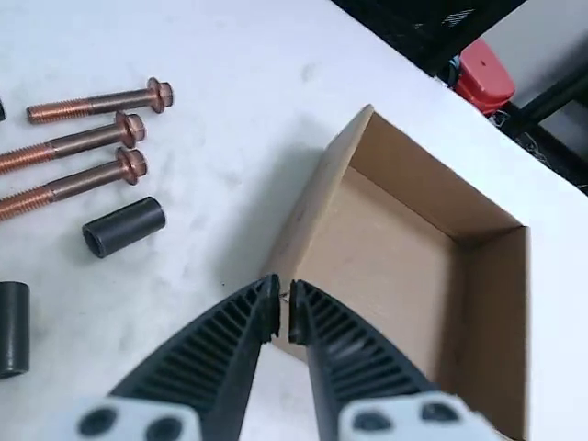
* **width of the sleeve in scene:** 2cm
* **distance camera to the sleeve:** 22cm
